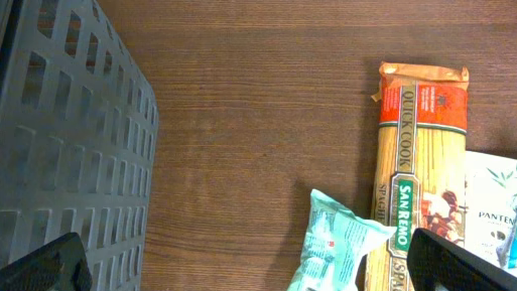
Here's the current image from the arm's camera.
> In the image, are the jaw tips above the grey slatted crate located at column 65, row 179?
no
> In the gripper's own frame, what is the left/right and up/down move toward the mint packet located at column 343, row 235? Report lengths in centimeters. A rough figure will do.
right 9 centimeters, down 15 centimeters
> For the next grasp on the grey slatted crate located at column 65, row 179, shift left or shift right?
left
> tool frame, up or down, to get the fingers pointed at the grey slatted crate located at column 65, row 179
down
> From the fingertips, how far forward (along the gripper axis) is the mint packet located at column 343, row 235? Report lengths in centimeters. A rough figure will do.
~17 centimeters
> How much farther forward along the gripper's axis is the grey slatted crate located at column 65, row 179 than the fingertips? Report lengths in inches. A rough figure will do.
~3 inches
